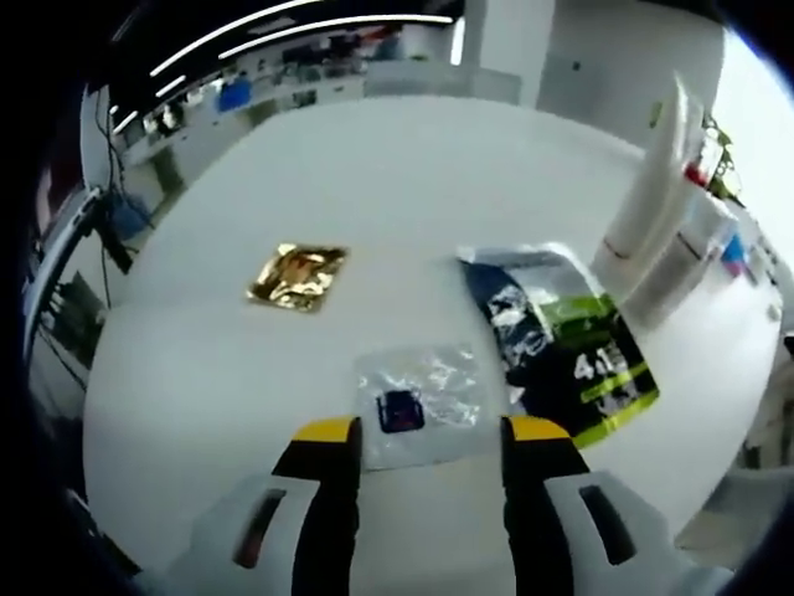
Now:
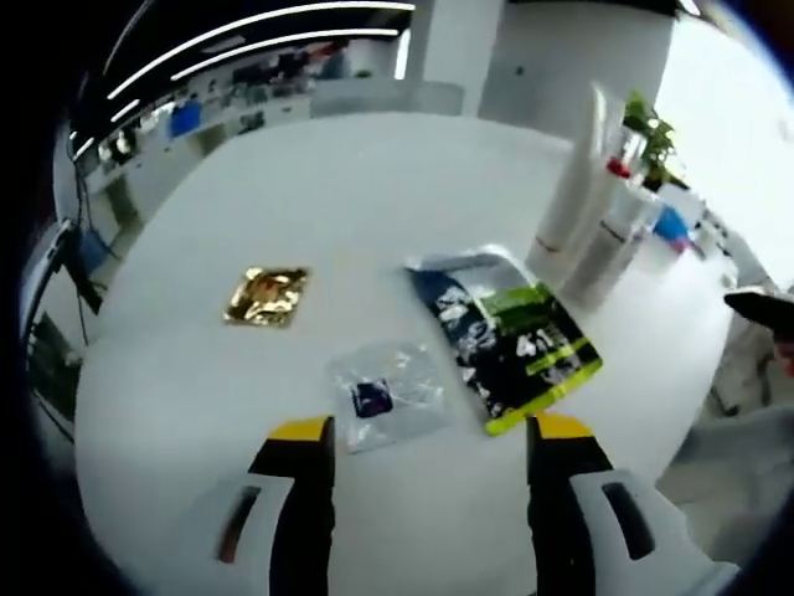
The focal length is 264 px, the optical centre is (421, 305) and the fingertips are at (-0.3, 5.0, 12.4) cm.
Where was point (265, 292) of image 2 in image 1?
[296, 271]
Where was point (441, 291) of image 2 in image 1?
[496, 289]
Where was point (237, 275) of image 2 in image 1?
[269, 251]
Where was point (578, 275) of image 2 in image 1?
[648, 288]
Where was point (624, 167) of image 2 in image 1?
[701, 174]
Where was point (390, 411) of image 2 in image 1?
[421, 428]
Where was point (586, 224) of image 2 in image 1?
[658, 232]
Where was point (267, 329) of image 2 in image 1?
[293, 313]
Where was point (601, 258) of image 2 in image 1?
[674, 273]
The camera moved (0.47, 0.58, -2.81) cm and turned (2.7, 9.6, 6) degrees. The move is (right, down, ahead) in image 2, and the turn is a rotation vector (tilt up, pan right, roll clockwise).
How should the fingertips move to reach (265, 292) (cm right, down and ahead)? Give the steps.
Match in image 1: (296, 271)
Lens distortion: too large to triangulate
Depth by eye ≈ 19.6 cm
Right of the camera ≈ -13.3 cm
Down from the camera ≈ -1.1 cm
From the fingertips = (right, down, depth) - fingertips = (-13.3, -1.1, 19.6) - (-0.3, 5.0, 12.4) = (-13.0, -6.1, 7.2) cm
Between the fingers? no
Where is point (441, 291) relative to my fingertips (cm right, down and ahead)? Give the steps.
Match in image 1: (496, 289)
Lens distortion: small
Corrected for the turn = (496, 289) rotated by (-2.7, -9.6, -6) degrees = (449, 297)
Disparity in x = 449 - 441 = 8 px, too small to triangulate
Depth by eye ≈ 21.0 cm
Right of the camera = (x - centre x) × depth / focal length = (441 - 421) × 21.0 / 264 = 1.6 cm
Down from the camera = (y - centre y) × depth / focal length = (291 - 305) × 21.0 / 264 = -1.1 cm
From the fingertips = (right, down, depth) - fingertips = (1.6, -1.1, 21.0) - (-0.3, 5.0, 12.4) = (1.9, -6.1, 8.6) cm
Between the fingers? no
